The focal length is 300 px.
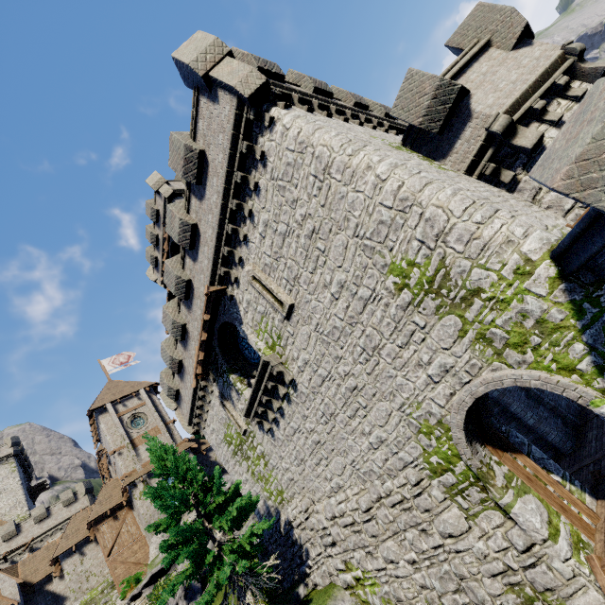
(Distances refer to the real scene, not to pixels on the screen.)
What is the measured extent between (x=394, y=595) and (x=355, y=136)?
14.0 meters

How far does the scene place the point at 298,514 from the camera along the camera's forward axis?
13438mm

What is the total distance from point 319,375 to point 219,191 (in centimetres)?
773

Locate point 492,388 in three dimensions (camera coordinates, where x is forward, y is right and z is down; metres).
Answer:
(6.61, 4.14, 1.87)

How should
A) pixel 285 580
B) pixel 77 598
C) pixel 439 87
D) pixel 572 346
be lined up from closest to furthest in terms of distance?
pixel 572 346, pixel 439 87, pixel 285 580, pixel 77 598

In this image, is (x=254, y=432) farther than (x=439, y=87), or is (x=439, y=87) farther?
(x=254, y=432)

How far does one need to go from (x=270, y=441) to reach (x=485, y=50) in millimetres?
17132

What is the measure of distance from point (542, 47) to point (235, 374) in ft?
54.6

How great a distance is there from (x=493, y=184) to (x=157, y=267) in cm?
3056

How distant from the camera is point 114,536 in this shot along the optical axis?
27.2 m

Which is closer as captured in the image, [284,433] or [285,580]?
[284,433]

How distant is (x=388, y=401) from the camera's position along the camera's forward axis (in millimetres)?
8812

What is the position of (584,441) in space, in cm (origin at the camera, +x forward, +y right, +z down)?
(1119, 1044, 516)

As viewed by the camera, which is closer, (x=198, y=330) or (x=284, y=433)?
(x=284, y=433)

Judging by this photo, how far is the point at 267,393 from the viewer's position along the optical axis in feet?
42.5

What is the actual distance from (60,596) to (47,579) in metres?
1.97

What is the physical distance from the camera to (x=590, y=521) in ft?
23.0

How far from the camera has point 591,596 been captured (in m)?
6.09

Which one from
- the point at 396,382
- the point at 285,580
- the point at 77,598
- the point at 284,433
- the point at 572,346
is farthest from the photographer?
the point at 77,598

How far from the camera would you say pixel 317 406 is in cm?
1116

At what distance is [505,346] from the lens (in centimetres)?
634

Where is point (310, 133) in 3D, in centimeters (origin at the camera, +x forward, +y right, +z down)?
(853, 23, -476)

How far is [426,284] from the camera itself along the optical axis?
7172 millimetres
